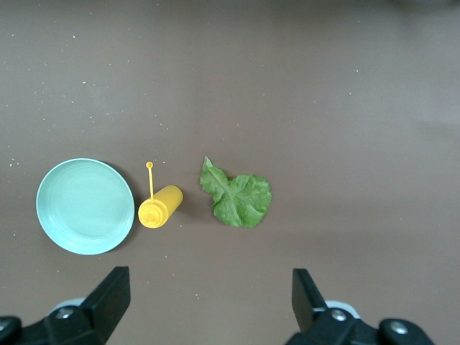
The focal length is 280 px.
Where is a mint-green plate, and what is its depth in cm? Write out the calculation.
Position in the image: (85, 201)
Endpoints: (50, 171), (120, 241)
Span in pixels = sqrt((120 - 50)^2 + (241 - 171)^2) = 99 px
Real span: about 19.8 cm
Depth = focal length * real span / span in pixels = 280 * 19.8 / 99 = 56.0 cm
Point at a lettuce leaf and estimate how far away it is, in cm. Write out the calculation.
Position in the image: (241, 198)
Endpoints: (201, 185), (267, 209)
Span in pixels = sqrt((267 - 201)^2 + (209 - 185)^2) = 70 px
Real span: about 14.5 cm
Depth = focal length * real span / span in pixels = 280 * 14.5 / 70 = 58.0 cm
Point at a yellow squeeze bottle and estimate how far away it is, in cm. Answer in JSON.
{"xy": [155, 210], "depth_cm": 42.7}
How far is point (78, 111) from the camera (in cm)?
55.8
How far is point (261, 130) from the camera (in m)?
0.562
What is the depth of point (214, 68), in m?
0.548
